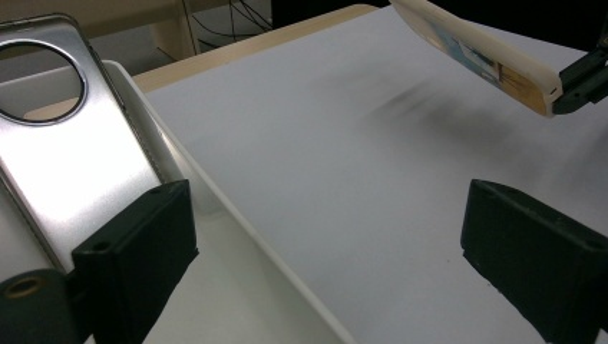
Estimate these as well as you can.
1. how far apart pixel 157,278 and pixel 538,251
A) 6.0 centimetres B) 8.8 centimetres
B)
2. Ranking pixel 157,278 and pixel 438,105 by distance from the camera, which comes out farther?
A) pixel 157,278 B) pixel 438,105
B)
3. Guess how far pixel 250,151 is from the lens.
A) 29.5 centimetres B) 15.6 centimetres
A)
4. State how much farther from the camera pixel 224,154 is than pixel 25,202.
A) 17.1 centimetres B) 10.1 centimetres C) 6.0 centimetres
B)
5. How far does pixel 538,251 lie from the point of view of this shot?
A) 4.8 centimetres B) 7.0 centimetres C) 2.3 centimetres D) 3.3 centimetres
B)
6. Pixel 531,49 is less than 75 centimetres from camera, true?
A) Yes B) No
A)
